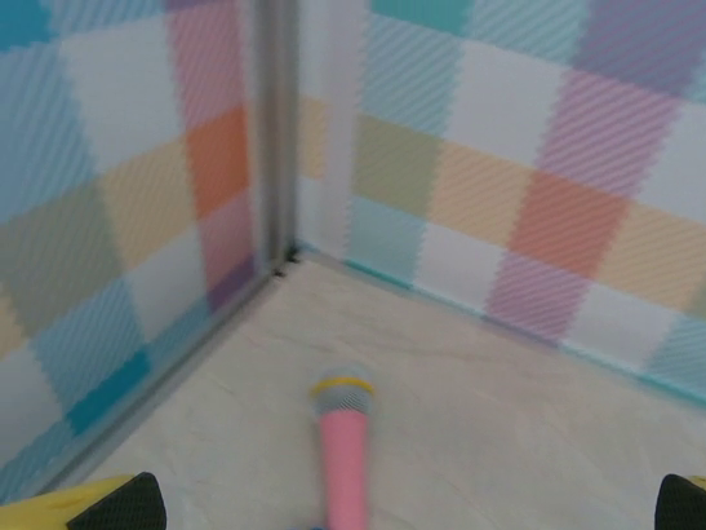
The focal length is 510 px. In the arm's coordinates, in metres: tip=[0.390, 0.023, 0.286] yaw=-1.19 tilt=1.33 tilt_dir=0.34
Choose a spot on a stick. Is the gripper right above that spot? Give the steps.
Stick: pixel (345, 498)
Spot straight below the gripper: below the image
Offset right in the image: about -0.003 m
Offset up in the image: about 0.134 m
Image right, in the arm's axes = (cos(yaw), sin(yaw)) = (cos(-1.19), sin(-1.19)) = (0.372, -0.928)
Image up, in the arm's axes = (-sin(yaw), cos(yaw)) = (0.928, 0.372)
Move = offset right * image right + offset up * image up = -0.003 * (0.372, -0.928) + 0.134 * (0.928, 0.372) = (0.123, 0.053) m
Target = tip + move = (0.390, 0.023) + (0.123, 0.053) = (0.513, 0.076) m
Distance to move = sqrt(0.123^2 + 0.053^2) = 0.134 m
Lined up (within 0.02 m)? 0.134 >= 0.02, so no
